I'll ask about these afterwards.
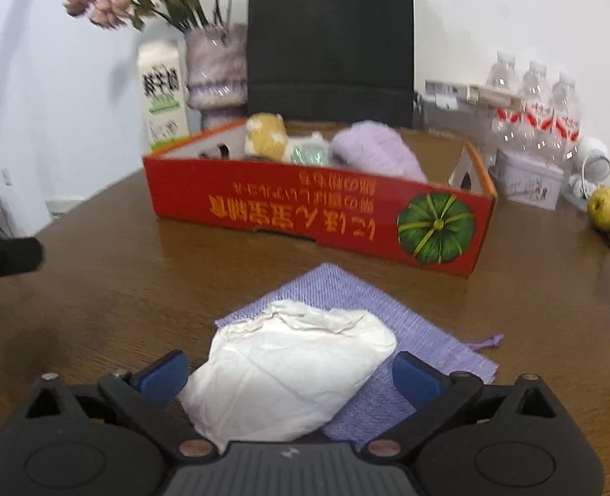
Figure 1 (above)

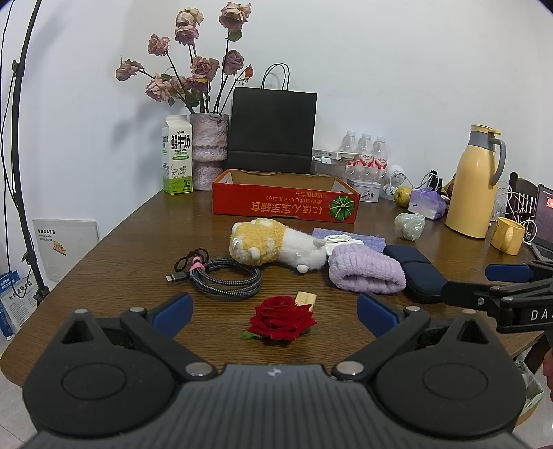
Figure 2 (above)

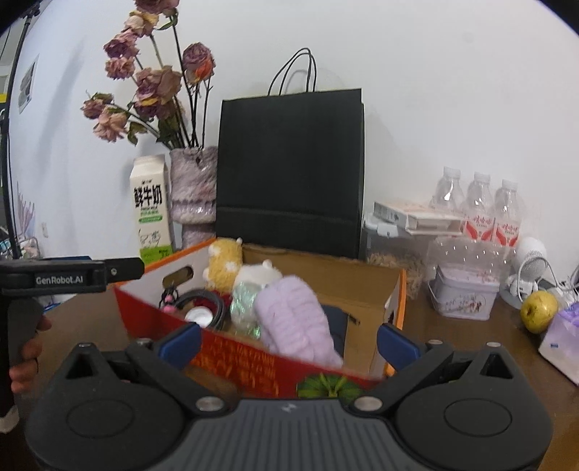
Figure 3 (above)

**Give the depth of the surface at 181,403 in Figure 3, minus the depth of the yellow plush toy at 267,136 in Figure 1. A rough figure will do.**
-34 cm

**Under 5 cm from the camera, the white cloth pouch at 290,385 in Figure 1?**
nope

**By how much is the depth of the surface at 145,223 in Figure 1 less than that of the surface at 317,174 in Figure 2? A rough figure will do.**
47 cm

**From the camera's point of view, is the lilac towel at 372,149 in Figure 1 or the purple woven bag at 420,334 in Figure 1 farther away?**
the lilac towel

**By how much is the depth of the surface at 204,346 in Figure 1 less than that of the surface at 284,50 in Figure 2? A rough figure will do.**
55 cm

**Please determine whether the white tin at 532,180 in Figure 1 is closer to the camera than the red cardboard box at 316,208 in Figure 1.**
nope

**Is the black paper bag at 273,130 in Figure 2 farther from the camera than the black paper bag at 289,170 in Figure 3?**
yep

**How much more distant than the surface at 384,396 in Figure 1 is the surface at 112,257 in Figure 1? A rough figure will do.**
12 cm

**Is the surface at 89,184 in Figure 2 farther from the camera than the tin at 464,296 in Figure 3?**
yep

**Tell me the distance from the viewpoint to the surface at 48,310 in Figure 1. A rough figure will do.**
20 cm

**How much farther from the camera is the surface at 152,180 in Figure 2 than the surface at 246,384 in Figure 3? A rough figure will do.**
61 cm

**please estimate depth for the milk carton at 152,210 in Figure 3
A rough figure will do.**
47 cm

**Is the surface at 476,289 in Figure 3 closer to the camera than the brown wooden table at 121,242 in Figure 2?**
yep

